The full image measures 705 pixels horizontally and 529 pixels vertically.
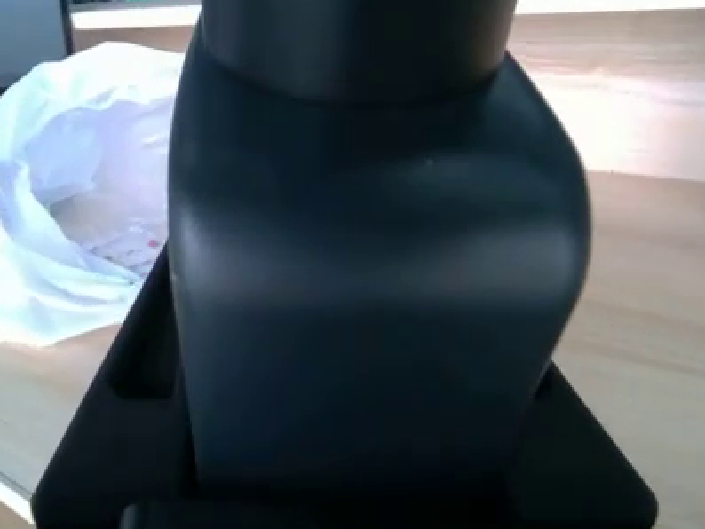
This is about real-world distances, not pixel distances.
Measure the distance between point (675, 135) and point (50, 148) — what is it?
56.0 cm

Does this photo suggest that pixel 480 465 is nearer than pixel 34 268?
Yes

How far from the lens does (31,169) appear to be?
0.481m

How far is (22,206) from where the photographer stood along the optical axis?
450 mm

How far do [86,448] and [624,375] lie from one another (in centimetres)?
33.1

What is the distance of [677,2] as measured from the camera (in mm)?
422

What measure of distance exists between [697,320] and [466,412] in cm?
37.3

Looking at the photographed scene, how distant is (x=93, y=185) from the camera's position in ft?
1.890

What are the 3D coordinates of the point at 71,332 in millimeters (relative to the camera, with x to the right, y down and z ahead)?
(-183, 45, 357)

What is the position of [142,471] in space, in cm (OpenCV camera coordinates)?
(-2.5, 2.5, 6.7)

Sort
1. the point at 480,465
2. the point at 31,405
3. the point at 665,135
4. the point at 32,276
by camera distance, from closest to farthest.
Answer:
the point at 480,465
the point at 31,405
the point at 32,276
the point at 665,135

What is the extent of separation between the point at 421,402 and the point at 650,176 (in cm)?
57.9

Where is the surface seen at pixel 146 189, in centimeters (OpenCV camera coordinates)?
(-22.0, -8.0, 59.1)

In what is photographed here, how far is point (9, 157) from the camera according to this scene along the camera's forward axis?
449mm

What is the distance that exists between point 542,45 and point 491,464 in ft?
1.803

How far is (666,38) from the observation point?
1.670 feet

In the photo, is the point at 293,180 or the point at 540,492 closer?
the point at 293,180

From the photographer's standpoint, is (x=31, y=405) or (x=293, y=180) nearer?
(x=293, y=180)

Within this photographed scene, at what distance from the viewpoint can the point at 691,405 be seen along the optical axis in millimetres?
323

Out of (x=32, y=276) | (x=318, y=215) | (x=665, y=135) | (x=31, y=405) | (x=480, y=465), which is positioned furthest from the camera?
(x=665, y=135)

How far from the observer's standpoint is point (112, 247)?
49.6 cm

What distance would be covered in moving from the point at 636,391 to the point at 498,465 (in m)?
0.293

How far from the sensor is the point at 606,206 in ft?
1.718
